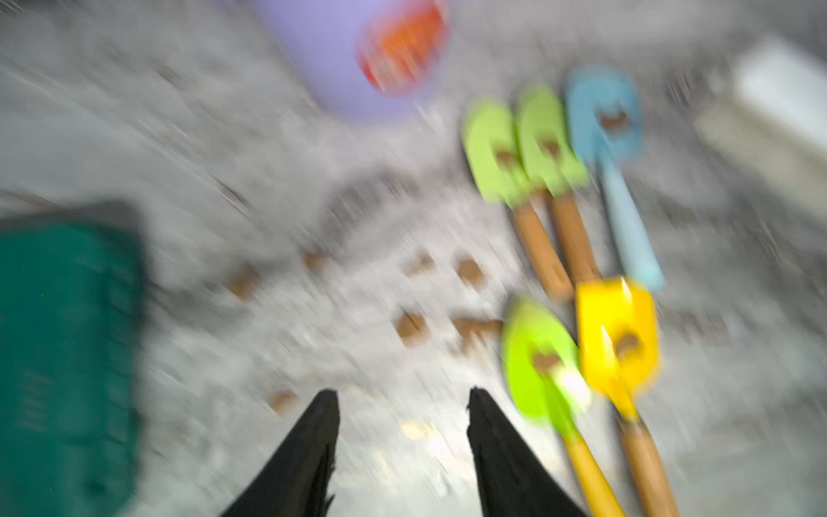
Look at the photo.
[INFO] the brown wooden handle at (532, 234) L-R distance from jaws: right by 11 cm
[INFO] the leaf-shaped green trowel at (547, 384) L-R distance from jaws: right by 13 cm
[INFO] axial distance tip to the leaf-shaped green trowel at (547, 384): 12 cm
[INFO] fingertip approach offset of the brown wooden handle at (532, 234): 18 cm
